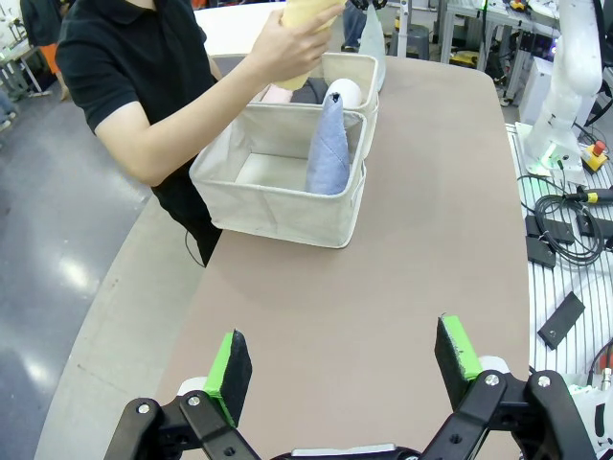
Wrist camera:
In three-dimensional space, how far apart are the spot at (425,16) and the spot at (31,275)?
A. 4.04 metres
B. 2.74 metres
A
From the camera, how far is the spot at (544,279)?
A. 1.01 metres
B. 0.69 metres
C. 1.49 metres
B
What is the distance between the camera and the spot at (117,201)?
A. 0.84 metres
B. 2.01 metres
C. 3.11 metres
D. 1.30 metres
B
what depth is the spot at (537,16) at
A. 0.38 metres
B. 1.44 metres
C. 0.74 metres
B
Less than 2.5 metres from the camera: is that where the spot at (113,270) is?
A. Yes
B. No
A
